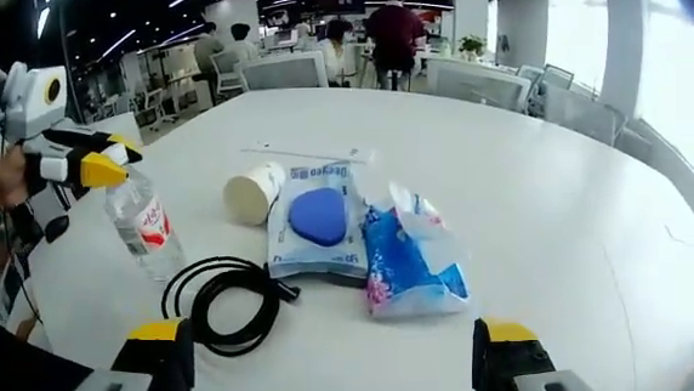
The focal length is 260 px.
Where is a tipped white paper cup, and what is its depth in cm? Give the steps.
Position in the image: (254, 192)
Endpoints: (230, 179), (273, 200)
Size in pixels = sqrt((273 - 230)**2 + (200 - 179)**2) = 48 px
Physical size ~ 6.5 cm
Depth = focal length * physical size / size in pixels = 260 * 6.5 / 48 = 35.2 cm
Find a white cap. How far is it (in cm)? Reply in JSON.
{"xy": [120, 153], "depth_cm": 19.1}
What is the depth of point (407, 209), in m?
0.265
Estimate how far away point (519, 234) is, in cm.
29.6
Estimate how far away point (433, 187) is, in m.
0.400
